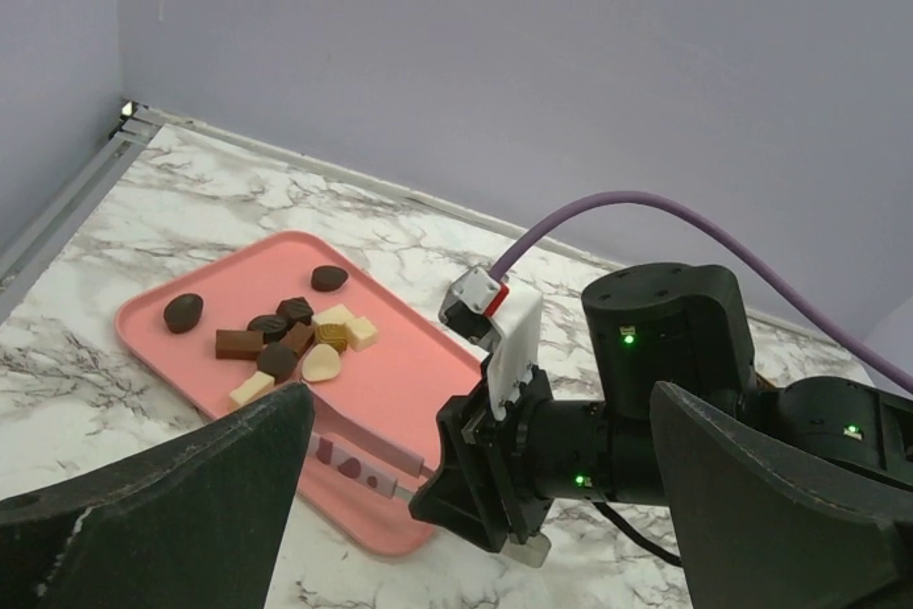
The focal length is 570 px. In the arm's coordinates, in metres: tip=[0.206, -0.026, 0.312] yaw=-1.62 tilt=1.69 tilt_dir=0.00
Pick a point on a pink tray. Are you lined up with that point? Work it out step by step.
Pink tray: pixel (402, 376)
Going straight down, the gripper lands: below the image
Error right in the image ≈ 0.033 m
Error up in the image ≈ 0.267 m
Image right, in the arm's axes = (cos(yaw), sin(yaw)) = (cos(-1.62), sin(-1.62)) = (-0.049, -0.999)
Image up, in the arm's axes = (-sin(yaw), cos(yaw)) = (0.999, -0.049)
Move = error right × image right + error up × image up = 0.033 × (-0.049, -0.999) + 0.267 × (0.999, -0.049) = (0.265, -0.046) m
New position = tip + move = (0.206, -0.026) + (0.265, -0.046) = (0.471, -0.072) m
Distance to move = √(0.265² + (-0.046)²) = 0.269 m
Lined up (within 0.02 m)? 0.269 ≥ 0.02, so no
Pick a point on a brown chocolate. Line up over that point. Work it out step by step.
Brown chocolate: pixel (278, 361)
Going straight down, the gripper lands: below the image
Error right in the image ≈ -0.073 m
Error up in the image ≈ 0.228 m
Image right, in the arm's axes = (cos(yaw), sin(yaw)) = (cos(-1.62), sin(-1.62)) = (-0.049, -0.999)
Image up, in the arm's axes = (-sin(yaw), cos(yaw)) = (0.999, -0.049)
Move = error right × image right + error up × image up = -0.073 × (-0.049, -0.999) + 0.228 × (0.999, -0.049) = (0.231, 0.062) m
New position = tip + move = (0.206, -0.026) + (0.231, 0.062) = (0.437, 0.036) m
Distance to move = √(0.231² + 0.062²) = 0.239 m
Lined up before the move (within 0.02 m)? 0.239 ≥ 0.02, so no
